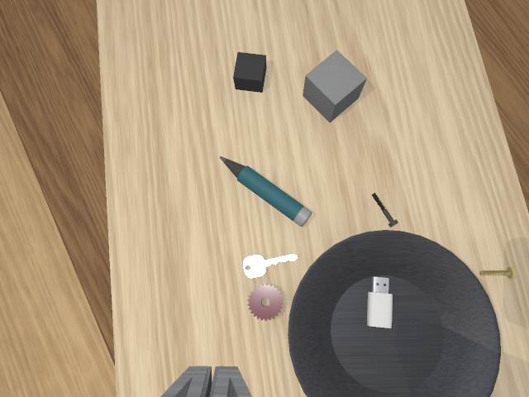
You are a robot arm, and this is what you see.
Tell me the gap between the fingertips and the bolt @ (507, 272). (in cm)
Answer:
30.9 cm
Measure how far the bolt @ (384, 211) is from the gripper's fingertips. (in cm)
Answer:
27.3 cm
How far must the end effector travel sideways and vertically to aim directly at the marker? (in cm)
Answer:
right 1.6 cm, up 0.2 cm
Determine the axial distance between the fingertips and the marker. (in cm)
Answer:
24.8 cm
Lateral shift needed to align the end effector with the key? (in cm)
Answer:
right 1.0 cm
how far do I still have to push forward to be even with the key
(in cm)
Answer:
23.5 cm
Across and up/down, how far is the cube @ (333, 86) from where the TCP is pointing? (in cm)
Answer:
right 6.9 cm, up 8.7 cm
